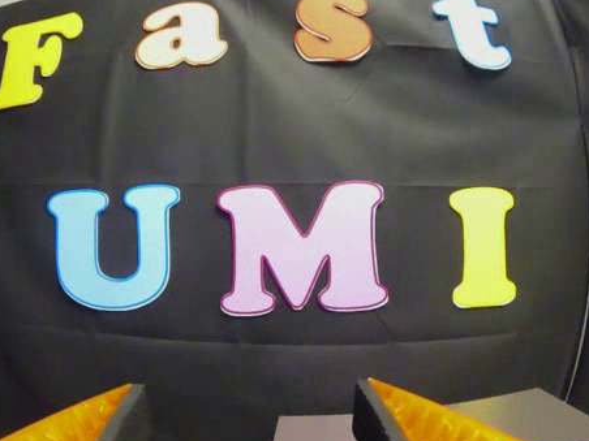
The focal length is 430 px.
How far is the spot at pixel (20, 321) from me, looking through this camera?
Roughly 83.8 centimetres from the viewpoint.

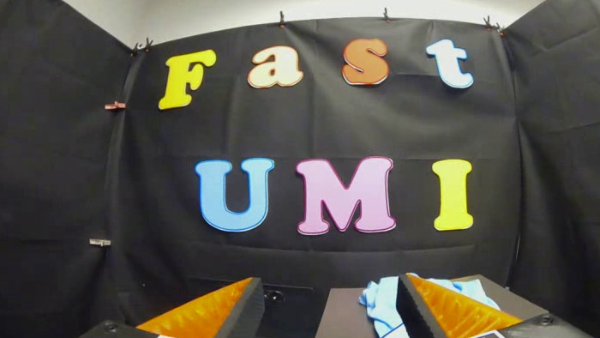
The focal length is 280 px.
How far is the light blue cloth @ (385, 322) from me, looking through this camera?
Roughly 37.4 centimetres from the viewpoint.

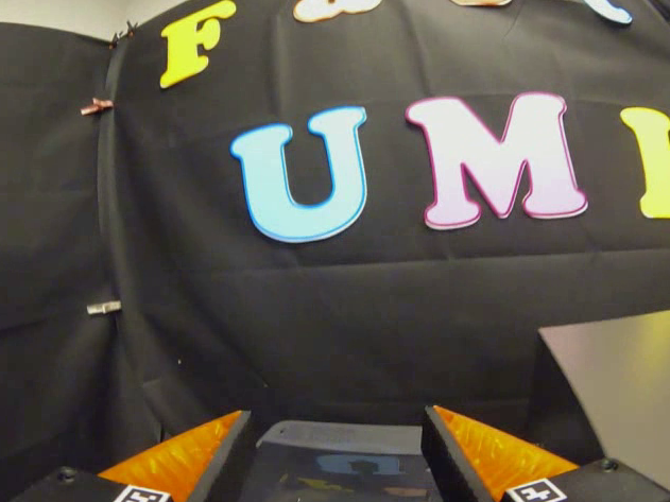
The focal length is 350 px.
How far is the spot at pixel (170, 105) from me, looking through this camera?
Roughly 84.1 centimetres from the viewpoint.

